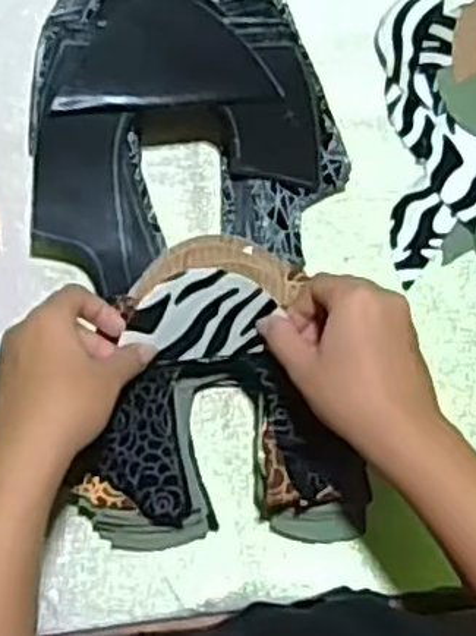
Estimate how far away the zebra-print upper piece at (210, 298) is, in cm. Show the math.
Endpoints: (119, 299), (294, 299)
True size: about 10.2 cm
Size in the image = 294 - 119 = 175 px
Focal length: about 940 px
Depth = focal length * true size / size in the image = 940 * 10.2 / 175 = 54.8 cm
